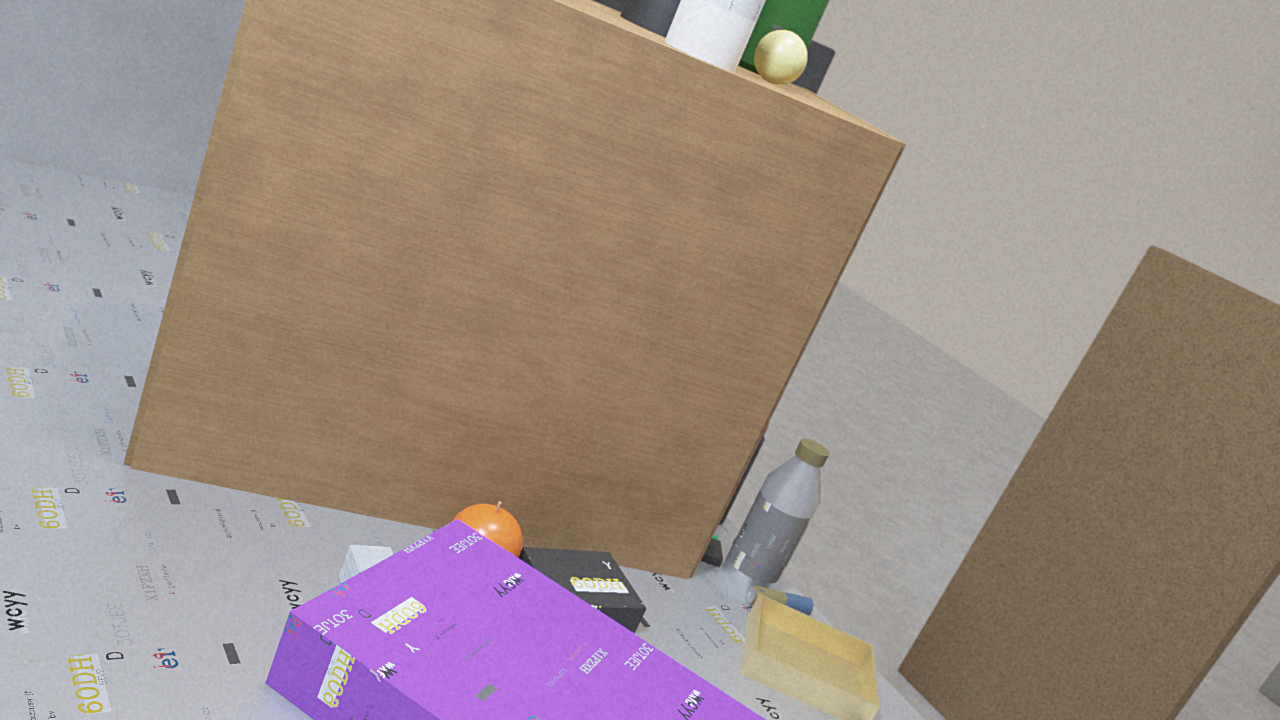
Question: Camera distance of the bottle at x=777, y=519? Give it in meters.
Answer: Approximately 0.993 m.

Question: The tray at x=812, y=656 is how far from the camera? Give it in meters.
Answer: Approximately 0.954 m.

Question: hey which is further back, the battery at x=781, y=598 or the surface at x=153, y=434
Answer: The battery at x=781, y=598.

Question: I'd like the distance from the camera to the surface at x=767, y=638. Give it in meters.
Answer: Approximately 0.951 m.

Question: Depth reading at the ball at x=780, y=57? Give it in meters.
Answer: Approximately 0.859 m.

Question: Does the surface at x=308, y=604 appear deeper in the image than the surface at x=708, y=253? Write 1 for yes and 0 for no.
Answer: 0

